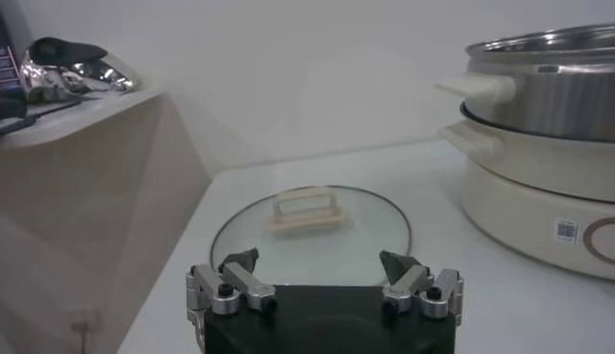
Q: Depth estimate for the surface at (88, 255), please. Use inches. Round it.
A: About 33 inches.
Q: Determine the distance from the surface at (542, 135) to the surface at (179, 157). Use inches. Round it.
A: About 27 inches.
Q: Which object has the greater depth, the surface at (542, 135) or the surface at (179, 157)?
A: The surface at (179, 157).
